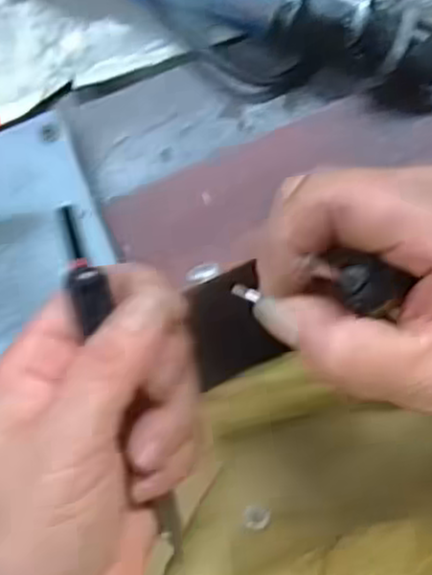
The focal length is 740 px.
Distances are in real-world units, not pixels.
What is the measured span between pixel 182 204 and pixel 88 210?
4.2 centimetres

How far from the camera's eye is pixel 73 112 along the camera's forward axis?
321 mm

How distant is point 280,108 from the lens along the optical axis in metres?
0.33

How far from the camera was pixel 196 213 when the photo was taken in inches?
12.95

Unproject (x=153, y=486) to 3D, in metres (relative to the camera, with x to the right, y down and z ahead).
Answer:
(-0.021, 0.065, 0.248)

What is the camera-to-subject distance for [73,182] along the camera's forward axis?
12.48 inches

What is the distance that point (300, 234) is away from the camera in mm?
211

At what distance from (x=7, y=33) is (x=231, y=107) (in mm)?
105

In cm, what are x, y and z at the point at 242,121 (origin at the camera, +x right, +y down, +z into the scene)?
(1.2, -7.6, 33.1)

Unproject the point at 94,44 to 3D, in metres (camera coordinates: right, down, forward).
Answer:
(-0.055, -0.110, 0.324)

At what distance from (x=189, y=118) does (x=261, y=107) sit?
0.03 m

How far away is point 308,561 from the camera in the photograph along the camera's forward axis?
0.955 feet

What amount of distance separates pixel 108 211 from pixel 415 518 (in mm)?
177

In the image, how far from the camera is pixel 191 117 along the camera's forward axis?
330mm

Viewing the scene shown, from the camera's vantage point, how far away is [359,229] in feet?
0.66

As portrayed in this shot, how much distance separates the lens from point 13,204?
311mm
